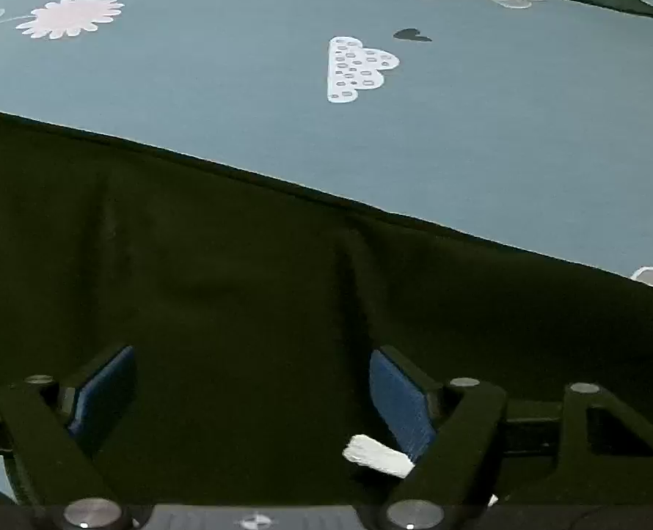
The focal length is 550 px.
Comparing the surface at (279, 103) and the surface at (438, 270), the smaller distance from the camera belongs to the surface at (438, 270).
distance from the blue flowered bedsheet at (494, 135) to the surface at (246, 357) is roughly 283 mm
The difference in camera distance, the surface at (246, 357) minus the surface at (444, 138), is -145 mm.
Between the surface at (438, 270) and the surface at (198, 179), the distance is 173 mm.
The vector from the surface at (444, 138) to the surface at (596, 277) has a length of 173 mm.
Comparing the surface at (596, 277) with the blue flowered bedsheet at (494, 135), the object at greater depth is the blue flowered bedsheet at (494, 135).
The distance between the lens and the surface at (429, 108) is 453 mm.
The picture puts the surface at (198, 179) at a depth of 366 mm.
